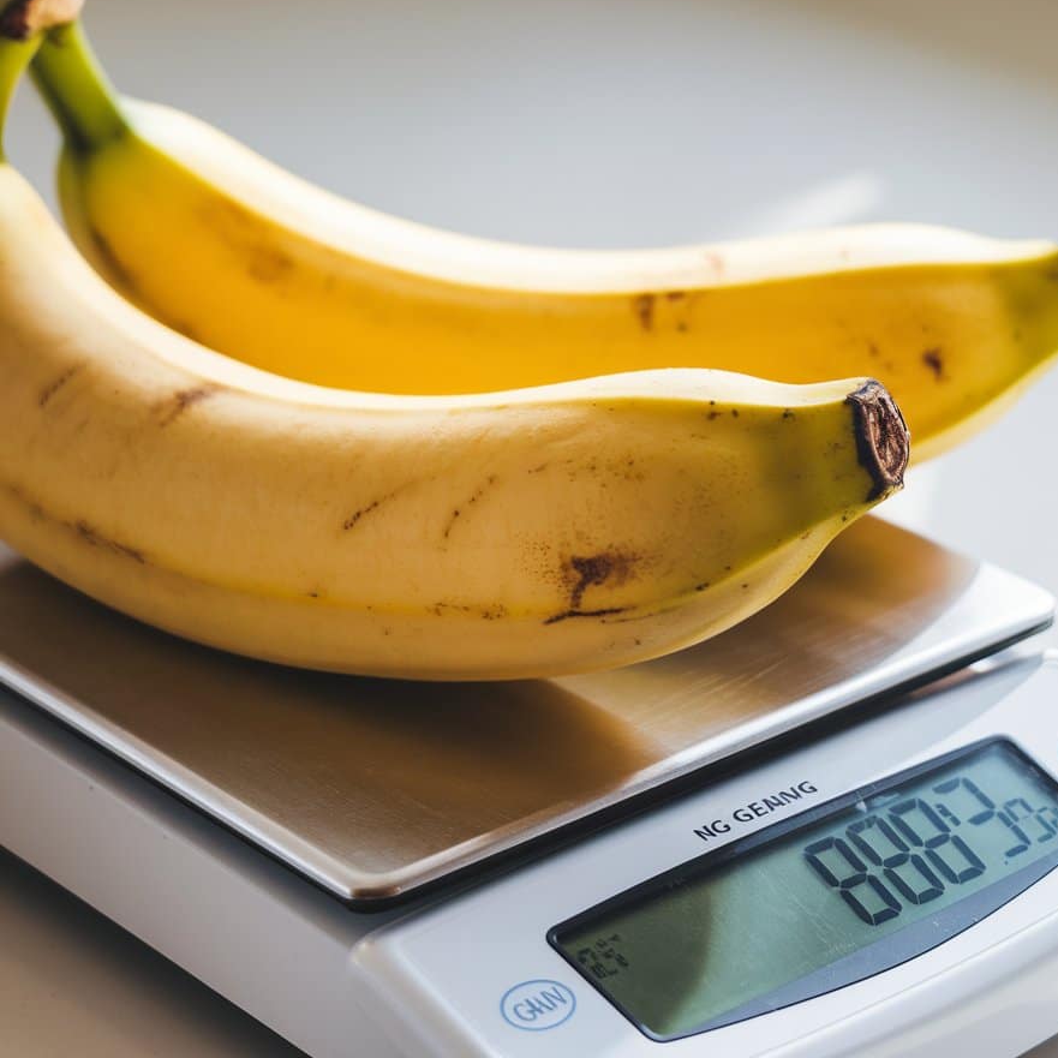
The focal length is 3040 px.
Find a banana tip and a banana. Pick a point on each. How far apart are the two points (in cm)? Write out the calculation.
Banana tip: at (879, 436), depth ≈ 38.9 cm
Banana: at (527, 297), depth ≈ 47.7 cm
Offset in the image plane ≈ 5.2 cm
Depth offset = 47.7 - 38.9 = 8.8 cm
Straight-line distance = √(offset in the image plane² + depth offset²) = √(5.2² + 8.8²) = 10.2 cm
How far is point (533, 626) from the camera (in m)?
0.397
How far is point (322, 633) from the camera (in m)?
0.413
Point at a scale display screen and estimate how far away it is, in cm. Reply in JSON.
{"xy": [828, 894], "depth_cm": 41.6}
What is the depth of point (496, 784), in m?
0.415
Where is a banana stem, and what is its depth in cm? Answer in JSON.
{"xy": [78, 89], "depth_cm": 47.9}
